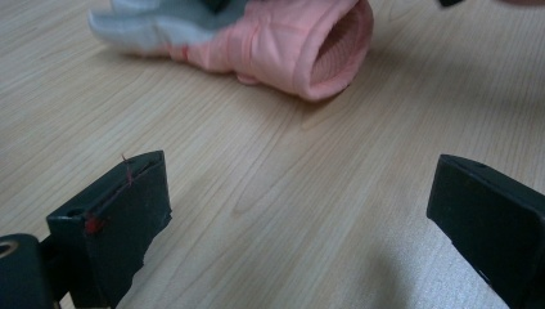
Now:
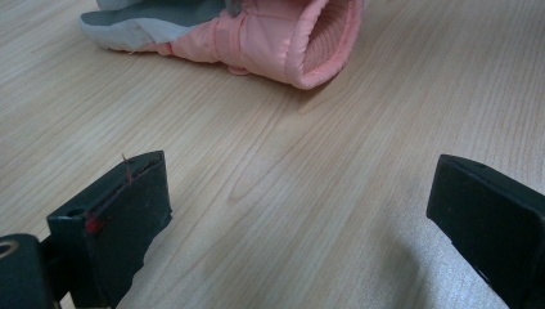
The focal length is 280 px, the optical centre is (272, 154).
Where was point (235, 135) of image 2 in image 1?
[240, 149]
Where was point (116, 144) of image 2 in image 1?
[123, 154]
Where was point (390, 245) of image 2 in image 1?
[387, 261]
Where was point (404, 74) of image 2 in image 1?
[403, 93]
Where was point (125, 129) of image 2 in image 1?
[132, 139]
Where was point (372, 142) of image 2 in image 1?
[372, 159]
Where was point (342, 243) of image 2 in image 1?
[342, 258]
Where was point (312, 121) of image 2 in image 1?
[315, 137]
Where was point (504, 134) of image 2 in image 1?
[498, 156]
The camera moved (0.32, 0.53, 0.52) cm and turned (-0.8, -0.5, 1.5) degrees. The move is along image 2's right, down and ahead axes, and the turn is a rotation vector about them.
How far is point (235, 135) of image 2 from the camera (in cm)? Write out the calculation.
Match in image 1: (240, 149)
Lens distortion: small
With the camera's turn undone = (240, 149) rotated by (0.8, 0.5, -1.5) degrees = (242, 146)
Disparity in y = 146 − 135 = 11 px
Pixels from centre = 146 − 154 = -8 px
Depth = (focal length × move down − pixels from centre × move ahead) ÷ disparity = (280 × 0.53 − (-8) × 0.52) ÷ 11 = (148.4 − (-4.16)) ÷ 11 = 152.56 ÷ 11 = 13.9 cm
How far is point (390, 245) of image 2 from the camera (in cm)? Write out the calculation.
Match in image 1: (387, 261)
Lens distortion: small
With the camera's turn undone = (387, 261) rotated by (0.8, 0.5, -1.5) degrees = (392, 254)
Disparity in y = 254 − 245 = 9 px, too small to triangulate
Estimated depth ≈ 10.6 cm
